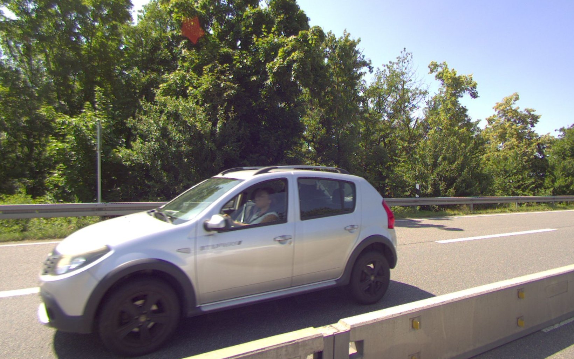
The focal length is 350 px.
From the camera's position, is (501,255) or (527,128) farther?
(527,128)

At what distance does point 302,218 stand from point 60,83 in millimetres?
19331

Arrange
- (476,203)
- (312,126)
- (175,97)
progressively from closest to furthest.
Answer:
1. (175,97)
2. (476,203)
3. (312,126)

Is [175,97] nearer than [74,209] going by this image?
No

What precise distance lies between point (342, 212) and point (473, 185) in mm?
19216

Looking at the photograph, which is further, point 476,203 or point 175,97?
point 476,203

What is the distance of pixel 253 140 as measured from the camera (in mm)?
16708

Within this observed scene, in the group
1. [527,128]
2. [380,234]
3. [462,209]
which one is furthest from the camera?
[527,128]

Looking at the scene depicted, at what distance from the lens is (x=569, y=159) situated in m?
33.4

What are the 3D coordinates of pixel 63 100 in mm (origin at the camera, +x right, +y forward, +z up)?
(-12133, 18489, 4140)

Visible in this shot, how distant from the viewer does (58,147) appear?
12.6 meters

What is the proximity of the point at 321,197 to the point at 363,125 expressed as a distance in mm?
29186

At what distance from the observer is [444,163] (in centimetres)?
2065

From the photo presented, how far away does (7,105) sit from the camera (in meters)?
17.7

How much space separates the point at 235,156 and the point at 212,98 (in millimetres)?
2639

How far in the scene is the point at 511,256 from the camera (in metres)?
6.82

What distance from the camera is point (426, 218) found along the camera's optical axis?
466 cm

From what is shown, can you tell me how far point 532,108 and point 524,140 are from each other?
367cm

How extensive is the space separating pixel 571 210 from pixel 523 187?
9691 mm

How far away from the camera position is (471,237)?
8845mm

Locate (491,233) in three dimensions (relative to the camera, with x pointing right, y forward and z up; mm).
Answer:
(5668, 9665, -1438)

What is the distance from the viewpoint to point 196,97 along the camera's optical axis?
13.9 metres

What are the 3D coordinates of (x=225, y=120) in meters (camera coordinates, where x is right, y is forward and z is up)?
(-2.41, 13.32, 2.20)
